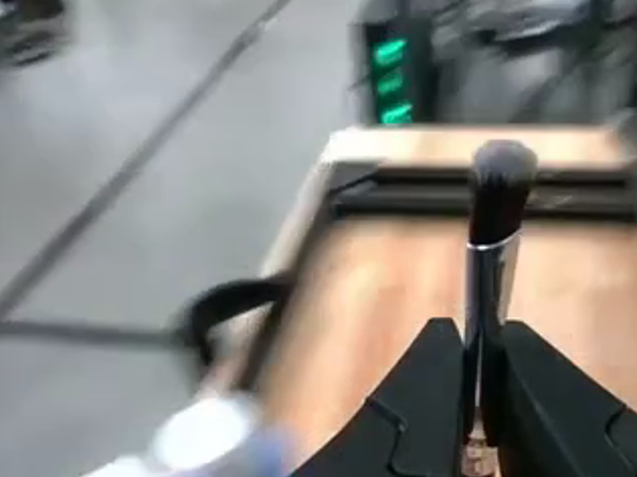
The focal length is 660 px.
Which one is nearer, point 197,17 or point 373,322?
point 373,322

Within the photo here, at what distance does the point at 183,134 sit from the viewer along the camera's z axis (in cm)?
287.2

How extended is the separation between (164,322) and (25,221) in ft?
2.918

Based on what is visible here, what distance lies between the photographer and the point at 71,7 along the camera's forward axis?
4548 mm

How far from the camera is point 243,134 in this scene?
109.81 inches

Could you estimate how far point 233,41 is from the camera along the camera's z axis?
12.057ft

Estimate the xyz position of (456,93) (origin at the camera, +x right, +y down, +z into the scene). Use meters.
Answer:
(0.508, -0.530, 2.367)

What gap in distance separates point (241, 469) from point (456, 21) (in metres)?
2.677

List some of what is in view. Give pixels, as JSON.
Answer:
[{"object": "metal ferrule", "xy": [480, 294]}]

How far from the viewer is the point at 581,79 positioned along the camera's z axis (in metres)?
2.425

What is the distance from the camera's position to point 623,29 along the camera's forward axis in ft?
8.259

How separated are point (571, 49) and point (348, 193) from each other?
2176 millimetres

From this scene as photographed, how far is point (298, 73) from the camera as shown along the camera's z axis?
10.526 ft

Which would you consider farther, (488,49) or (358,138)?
(488,49)

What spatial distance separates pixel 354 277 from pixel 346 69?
8.820ft

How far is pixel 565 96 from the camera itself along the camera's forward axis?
2.352 meters

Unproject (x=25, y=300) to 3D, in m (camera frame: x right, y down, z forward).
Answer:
(-0.875, 0.189, 2.123)
